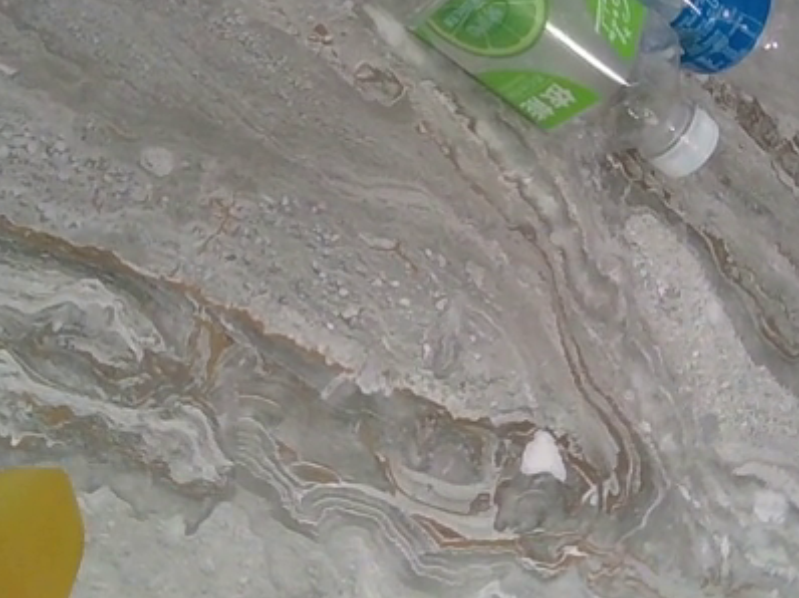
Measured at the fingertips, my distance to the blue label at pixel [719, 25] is 31.9 cm.
